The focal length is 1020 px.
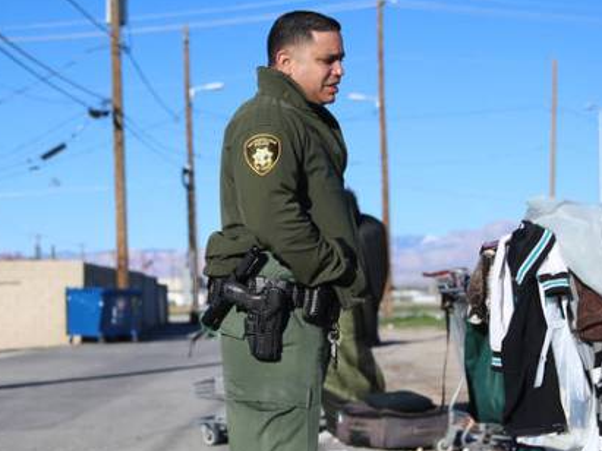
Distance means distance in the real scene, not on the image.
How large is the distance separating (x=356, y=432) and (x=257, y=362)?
5.11 meters

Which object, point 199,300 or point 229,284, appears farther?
point 199,300

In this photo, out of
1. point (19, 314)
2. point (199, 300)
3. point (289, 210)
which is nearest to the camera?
point (289, 210)

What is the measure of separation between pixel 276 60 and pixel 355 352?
5.94 meters

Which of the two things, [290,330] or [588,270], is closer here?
[290,330]

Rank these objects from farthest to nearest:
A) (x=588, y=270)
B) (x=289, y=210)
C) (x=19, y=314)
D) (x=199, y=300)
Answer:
(x=199, y=300) > (x=19, y=314) > (x=588, y=270) > (x=289, y=210)

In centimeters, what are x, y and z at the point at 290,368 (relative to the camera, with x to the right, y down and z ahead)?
(-3, 48, 343)

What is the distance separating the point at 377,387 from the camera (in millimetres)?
9528

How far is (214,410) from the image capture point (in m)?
11.9

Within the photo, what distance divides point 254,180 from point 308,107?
0.45 m

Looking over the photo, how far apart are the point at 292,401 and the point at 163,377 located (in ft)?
46.3

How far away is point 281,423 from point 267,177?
0.83 meters

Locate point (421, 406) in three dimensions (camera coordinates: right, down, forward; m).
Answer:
(1.01, 1.52, 8.53)

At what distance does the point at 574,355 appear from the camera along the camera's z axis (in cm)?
453

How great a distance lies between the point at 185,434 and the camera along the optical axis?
9.58m

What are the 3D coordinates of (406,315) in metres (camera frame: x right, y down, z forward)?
(7.33, 6.28, 70.85)

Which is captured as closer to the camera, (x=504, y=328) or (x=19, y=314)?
(x=504, y=328)

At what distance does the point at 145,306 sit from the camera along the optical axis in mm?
45034

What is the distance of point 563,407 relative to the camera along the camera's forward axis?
178 inches

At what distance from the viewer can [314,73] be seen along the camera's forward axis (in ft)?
12.0

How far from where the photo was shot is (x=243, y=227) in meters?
3.52

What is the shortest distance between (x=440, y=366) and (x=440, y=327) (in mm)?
25357

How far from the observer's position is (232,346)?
3.52 metres
